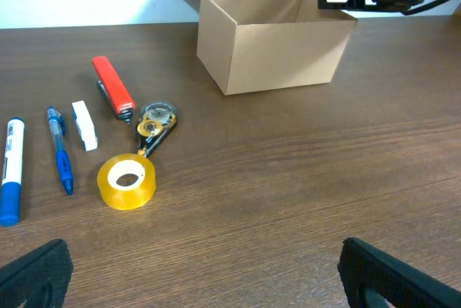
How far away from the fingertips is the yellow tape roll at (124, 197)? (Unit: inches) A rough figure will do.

The gap is 7 in.

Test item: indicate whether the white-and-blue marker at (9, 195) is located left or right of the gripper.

Hmm, left.

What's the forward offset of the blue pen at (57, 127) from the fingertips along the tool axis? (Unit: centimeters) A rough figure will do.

That'd be 22 cm.

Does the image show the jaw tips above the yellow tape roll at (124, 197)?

No.

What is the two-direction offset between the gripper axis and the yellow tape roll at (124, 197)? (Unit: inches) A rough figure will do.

The gripper should go 3 in to the left and 3 in down.

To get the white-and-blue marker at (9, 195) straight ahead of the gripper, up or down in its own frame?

It's down in the gripper's frame.

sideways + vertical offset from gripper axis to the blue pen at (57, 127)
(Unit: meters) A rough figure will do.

The alignment correction needed for the blue pen at (57, 127) in the gripper's frame is 0.17 m to the left and 0.04 m down.

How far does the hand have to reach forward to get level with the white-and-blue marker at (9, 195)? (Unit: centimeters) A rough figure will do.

Estimated 13 cm.

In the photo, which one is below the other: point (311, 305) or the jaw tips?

In the photo, point (311, 305) is below the jaw tips.

